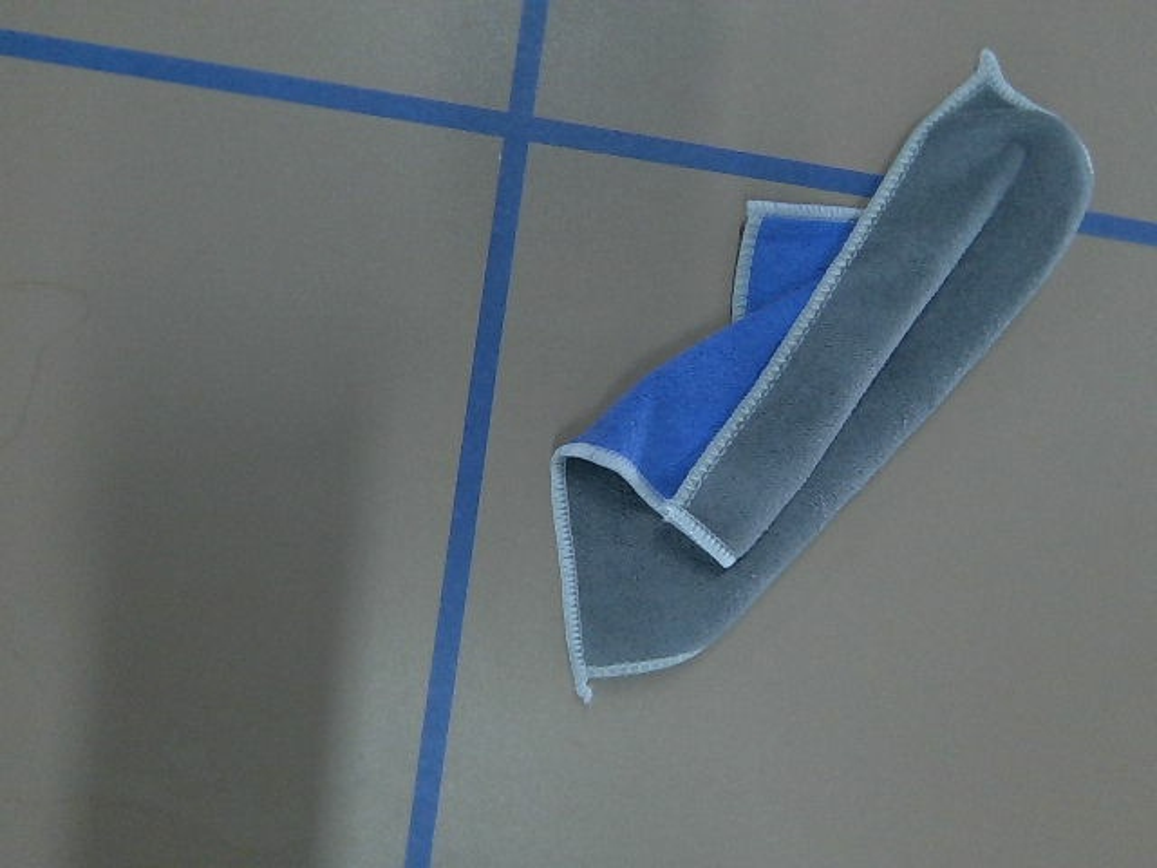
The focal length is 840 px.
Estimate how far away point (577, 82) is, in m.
0.339
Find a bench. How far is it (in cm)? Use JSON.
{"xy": [219, 545], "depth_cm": 32.6}
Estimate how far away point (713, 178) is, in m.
0.345
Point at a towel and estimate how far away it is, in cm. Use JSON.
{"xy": [850, 400], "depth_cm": 32.7}
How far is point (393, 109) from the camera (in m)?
0.332
